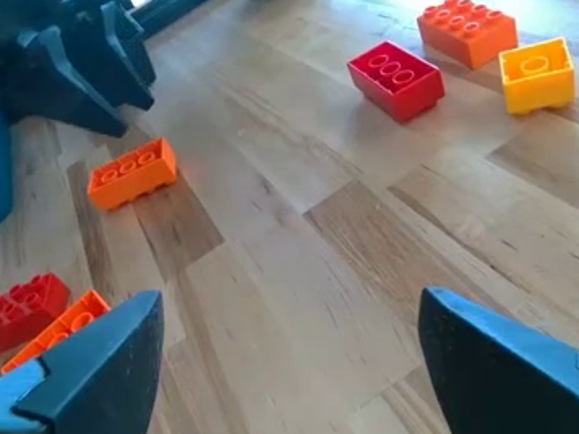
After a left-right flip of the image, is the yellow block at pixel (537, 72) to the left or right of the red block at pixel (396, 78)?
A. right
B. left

B. left

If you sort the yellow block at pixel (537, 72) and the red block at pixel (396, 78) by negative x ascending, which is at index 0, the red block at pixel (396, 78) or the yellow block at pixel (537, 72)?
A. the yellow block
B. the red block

A. the yellow block

